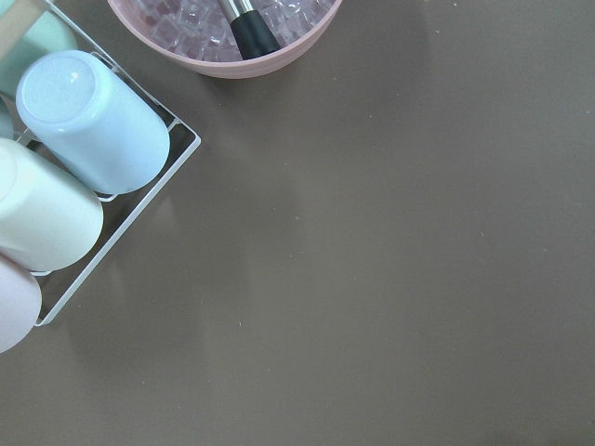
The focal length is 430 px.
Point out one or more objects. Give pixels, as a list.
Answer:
- pink ice bowl (233, 36)

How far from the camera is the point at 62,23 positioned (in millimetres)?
316

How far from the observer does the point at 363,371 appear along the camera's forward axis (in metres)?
0.393

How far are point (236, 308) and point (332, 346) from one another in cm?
9.4

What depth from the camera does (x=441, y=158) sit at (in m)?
0.403

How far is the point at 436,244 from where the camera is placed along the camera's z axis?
0.398 metres

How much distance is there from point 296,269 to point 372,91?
0.183 meters

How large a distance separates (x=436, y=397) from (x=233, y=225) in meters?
0.242

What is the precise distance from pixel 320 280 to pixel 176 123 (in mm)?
197

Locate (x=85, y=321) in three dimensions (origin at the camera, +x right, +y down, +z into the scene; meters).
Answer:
(-0.198, 0.090, 0.401)

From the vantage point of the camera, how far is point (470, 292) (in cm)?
39.5

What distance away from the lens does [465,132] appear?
404 millimetres

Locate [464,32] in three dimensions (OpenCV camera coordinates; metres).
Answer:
(0.158, -0.183, 0.410)

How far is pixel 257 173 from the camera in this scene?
40.6 centimetres

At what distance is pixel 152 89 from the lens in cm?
41.3
